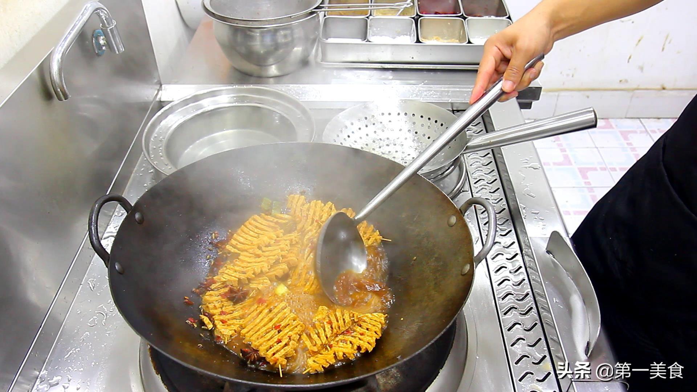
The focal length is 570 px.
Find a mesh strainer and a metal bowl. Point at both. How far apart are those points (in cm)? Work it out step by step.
Mesh strainer: at (397, 132), depth ≈ 90.5 cm
Metal bowl: at (222, 124), depth ≈ 94.5 cm
Gap in the image plane ≈ 28.6 cm
Depth gap = 94.5 - 90.5 = 4.0 cm
Distance = √(gap in the image plane² + depth gap²) = √(28.6² + 4.0²) = 28.9 cm
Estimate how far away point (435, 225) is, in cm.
69.1
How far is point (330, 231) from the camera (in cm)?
68.9
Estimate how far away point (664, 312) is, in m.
0.759
